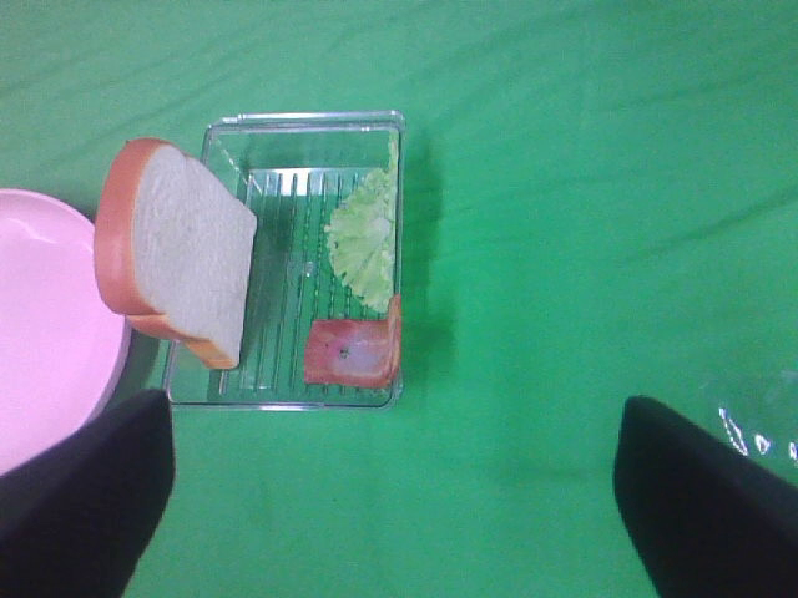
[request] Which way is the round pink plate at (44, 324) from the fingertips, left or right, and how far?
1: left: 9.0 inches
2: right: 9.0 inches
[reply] 1
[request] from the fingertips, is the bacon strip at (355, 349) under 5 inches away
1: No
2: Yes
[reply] 1
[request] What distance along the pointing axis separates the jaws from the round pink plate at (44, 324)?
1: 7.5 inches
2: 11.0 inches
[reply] 2
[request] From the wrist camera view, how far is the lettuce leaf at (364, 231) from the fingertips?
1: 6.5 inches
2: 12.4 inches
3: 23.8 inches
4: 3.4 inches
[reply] 2
